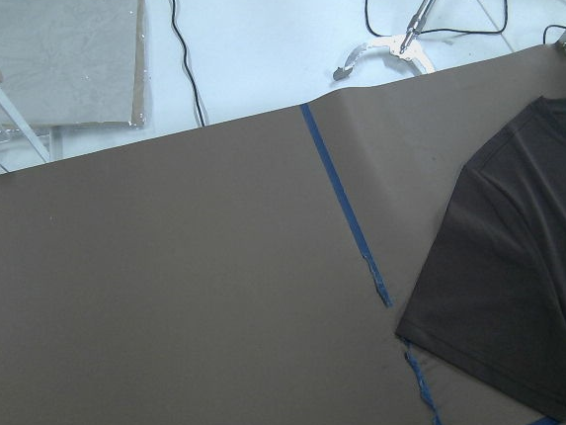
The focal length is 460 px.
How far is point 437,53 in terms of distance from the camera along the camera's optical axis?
2.400ft

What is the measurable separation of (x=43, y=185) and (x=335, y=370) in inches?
13.85

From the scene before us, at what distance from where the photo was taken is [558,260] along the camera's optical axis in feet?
1.58

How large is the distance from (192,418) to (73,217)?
0.23 m

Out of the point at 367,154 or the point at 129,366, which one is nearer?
the point at 129,366

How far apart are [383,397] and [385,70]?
492mm

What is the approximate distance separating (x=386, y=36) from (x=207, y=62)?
29.3 centimetres

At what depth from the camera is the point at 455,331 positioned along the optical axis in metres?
0.44

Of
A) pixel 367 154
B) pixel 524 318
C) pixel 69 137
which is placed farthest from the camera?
pixel 69 137

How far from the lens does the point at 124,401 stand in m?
0.41

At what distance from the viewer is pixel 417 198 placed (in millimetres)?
503

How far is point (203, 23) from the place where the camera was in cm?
73.3

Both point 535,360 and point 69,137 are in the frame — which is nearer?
point 535,360

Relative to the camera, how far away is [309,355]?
1.407ft

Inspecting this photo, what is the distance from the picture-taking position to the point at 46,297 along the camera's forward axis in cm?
44.0

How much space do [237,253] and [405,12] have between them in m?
0.55

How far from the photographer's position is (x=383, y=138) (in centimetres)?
53.3

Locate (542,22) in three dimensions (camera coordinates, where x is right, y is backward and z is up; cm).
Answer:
(44.7, -77.5, 32.7)

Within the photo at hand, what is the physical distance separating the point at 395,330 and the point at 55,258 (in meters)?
0.34

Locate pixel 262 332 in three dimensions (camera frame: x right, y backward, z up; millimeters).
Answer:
(-20, -436, -114)

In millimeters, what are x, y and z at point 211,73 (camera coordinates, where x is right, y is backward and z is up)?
(-107, -692, 208)

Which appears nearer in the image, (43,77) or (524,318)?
(524,318)

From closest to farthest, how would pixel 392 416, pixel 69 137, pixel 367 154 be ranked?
pixel 392 416 < pixel 367 154 < pixel 69 137
